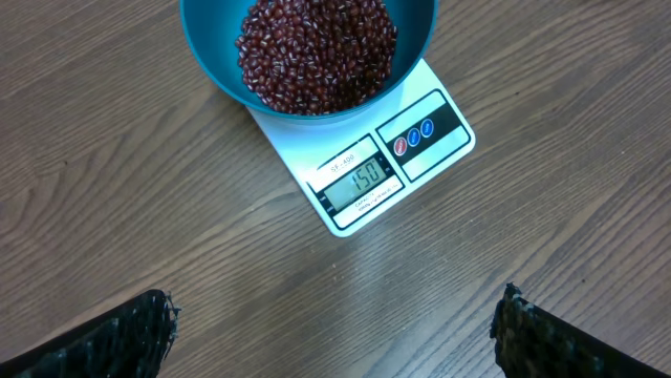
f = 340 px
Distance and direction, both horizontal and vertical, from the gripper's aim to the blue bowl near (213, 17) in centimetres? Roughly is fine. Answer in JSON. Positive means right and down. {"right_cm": -9, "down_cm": -8}
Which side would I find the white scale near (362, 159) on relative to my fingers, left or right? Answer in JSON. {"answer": "right"}
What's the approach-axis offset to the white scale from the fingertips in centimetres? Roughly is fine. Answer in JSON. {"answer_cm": 20}
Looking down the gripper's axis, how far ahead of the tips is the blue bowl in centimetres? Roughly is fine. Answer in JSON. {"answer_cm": 21}
